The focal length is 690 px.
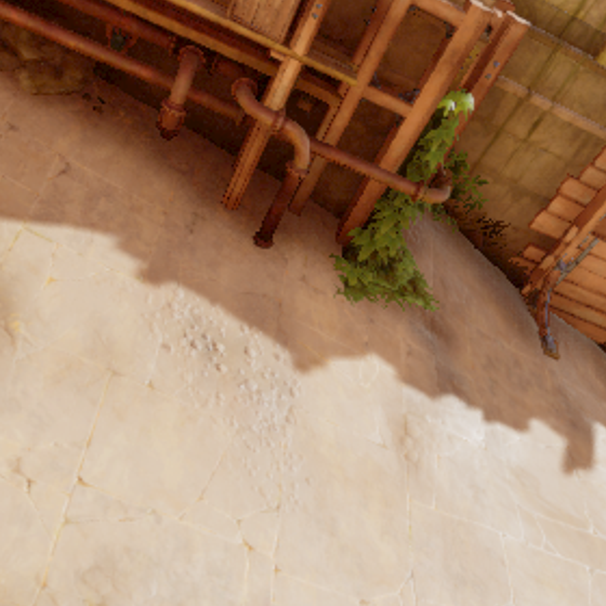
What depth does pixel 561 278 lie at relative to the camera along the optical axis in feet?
35.2

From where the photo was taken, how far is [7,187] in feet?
20.5

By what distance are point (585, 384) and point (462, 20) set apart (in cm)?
575

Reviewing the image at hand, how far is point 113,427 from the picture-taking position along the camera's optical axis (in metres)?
5.33

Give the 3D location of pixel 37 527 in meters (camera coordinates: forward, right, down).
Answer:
(4.46, -1.75, 1.48)

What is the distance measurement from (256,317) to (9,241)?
239 cm

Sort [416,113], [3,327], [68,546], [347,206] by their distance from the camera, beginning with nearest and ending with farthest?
[68,546], [3,327], [416,113], [347,206]

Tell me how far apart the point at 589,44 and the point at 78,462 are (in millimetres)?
8114

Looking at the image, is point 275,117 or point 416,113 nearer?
point 275,117

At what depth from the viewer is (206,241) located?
725 centimetres

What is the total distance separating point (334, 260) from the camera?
26.7 feet

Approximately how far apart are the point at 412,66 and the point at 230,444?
434cm

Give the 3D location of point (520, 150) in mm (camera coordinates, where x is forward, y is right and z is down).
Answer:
(9951, 3055, -2126)

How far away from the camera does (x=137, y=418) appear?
5.50m

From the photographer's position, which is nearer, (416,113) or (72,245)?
(72,245)

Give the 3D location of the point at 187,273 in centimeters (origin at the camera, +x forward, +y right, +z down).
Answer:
(679, -114, -27)

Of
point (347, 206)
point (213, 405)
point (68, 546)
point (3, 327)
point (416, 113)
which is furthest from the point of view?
point (347, 206)

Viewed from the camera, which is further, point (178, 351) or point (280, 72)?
point (280, 72)

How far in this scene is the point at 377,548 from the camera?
6035 mm

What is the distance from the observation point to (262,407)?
631cm

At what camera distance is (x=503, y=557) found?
6.71m

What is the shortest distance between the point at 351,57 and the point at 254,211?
1901 millimetres

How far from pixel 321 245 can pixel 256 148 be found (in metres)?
1.49
